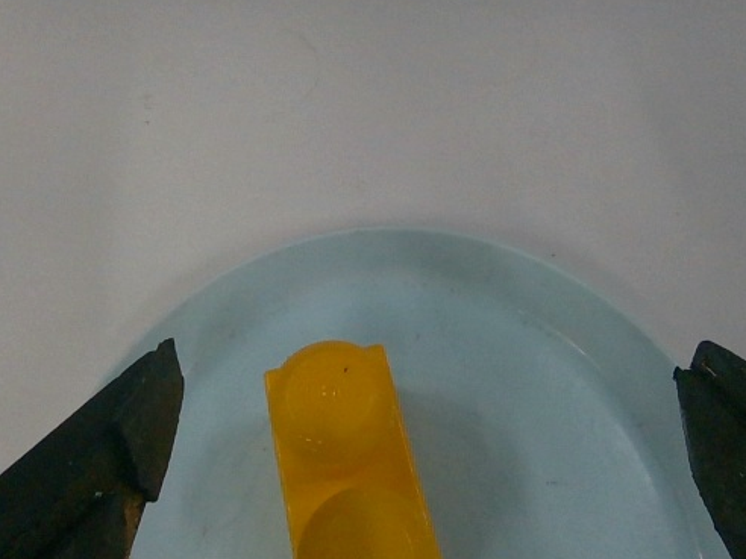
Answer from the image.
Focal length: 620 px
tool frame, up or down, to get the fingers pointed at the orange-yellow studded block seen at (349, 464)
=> Down.
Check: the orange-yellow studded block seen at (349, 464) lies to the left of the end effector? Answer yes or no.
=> Yes
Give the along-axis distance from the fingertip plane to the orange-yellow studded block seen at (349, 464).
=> 10 millimetres.
